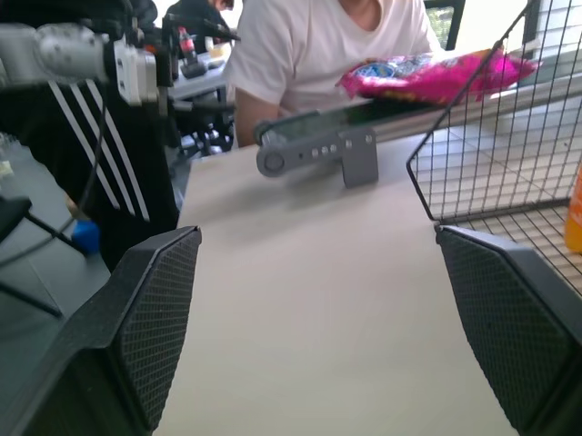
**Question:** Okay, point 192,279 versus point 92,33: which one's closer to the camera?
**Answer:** point 192,279

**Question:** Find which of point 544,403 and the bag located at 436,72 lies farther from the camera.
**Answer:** the bag located at 436,72

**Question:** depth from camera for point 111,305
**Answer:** 62 mm

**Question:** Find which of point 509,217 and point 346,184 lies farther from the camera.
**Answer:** point 346,184

